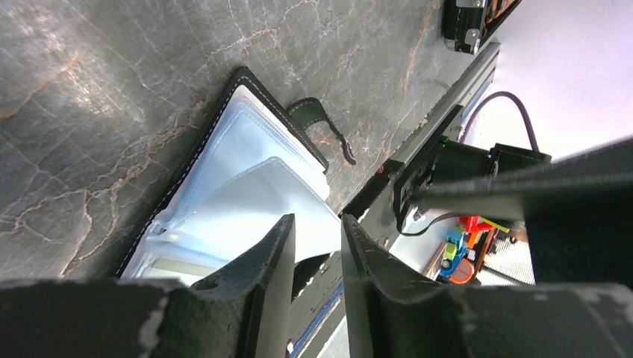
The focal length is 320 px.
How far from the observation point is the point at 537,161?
0.335 metres

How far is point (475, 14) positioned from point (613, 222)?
0.744 feet

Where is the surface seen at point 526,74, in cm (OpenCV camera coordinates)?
(37.0, -19.3, 58.0)

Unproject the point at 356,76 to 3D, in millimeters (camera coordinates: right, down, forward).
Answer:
(24, -71, 221)

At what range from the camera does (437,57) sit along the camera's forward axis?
0.337 metres

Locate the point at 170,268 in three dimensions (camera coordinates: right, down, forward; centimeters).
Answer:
(-6.6, 3.8, 13.9)

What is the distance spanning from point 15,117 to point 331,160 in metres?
0.171

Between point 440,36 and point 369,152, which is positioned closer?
point 369,152

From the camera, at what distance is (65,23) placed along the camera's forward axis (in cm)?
9.0

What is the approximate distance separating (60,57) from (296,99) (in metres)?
0.108

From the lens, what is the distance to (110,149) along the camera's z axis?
0.362 ft

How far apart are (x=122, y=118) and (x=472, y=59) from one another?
18.49 inches

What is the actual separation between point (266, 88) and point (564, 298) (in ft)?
0.488

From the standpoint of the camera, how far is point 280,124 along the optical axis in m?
0.167

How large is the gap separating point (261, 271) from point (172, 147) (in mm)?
74

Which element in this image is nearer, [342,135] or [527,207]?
[527,207]

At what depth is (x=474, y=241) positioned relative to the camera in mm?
949

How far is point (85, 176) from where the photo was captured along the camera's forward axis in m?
0.107

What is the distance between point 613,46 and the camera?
48.6 cm

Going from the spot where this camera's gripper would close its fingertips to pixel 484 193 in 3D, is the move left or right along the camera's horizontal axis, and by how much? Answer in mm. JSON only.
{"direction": "right", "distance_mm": 62}

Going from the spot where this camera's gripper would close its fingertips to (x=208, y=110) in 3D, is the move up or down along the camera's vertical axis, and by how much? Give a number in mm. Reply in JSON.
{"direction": "up", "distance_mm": 48}

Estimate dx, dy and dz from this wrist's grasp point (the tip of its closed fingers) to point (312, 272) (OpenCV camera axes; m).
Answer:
(-0.006, 0.058, 0.119)

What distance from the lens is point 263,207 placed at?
16.8 centimetres

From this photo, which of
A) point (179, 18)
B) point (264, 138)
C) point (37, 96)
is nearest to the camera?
point (37, 96)

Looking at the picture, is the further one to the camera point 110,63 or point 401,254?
point 401,254

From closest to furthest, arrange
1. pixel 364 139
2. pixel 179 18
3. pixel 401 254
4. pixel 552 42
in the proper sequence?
1. pixel 179 18
2. pixel 364 139
3. pixel 401 254
4. pixel 552 42

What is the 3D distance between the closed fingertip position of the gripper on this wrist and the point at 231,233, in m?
0.046
